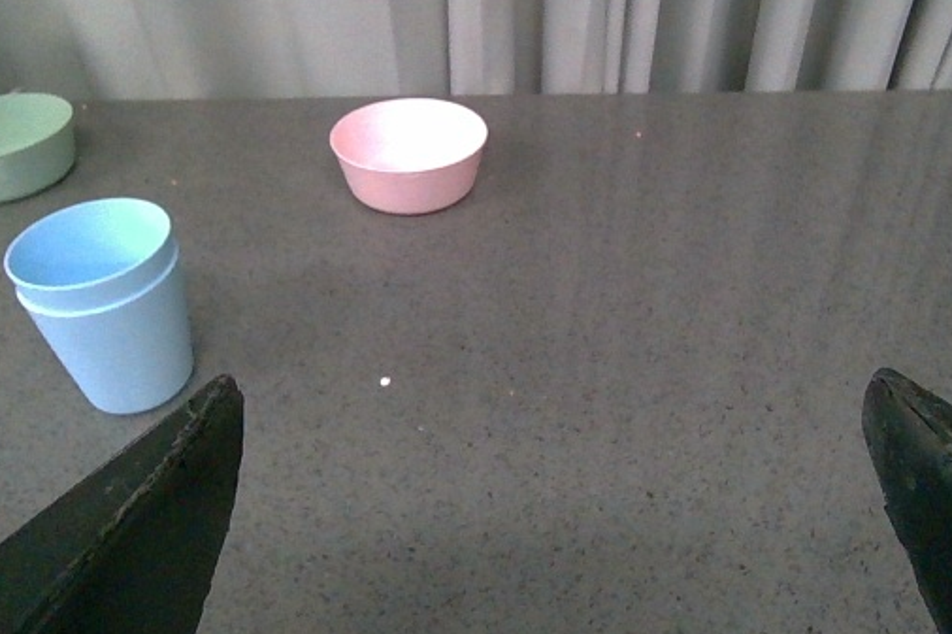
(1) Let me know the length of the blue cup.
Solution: 11.5 cm.
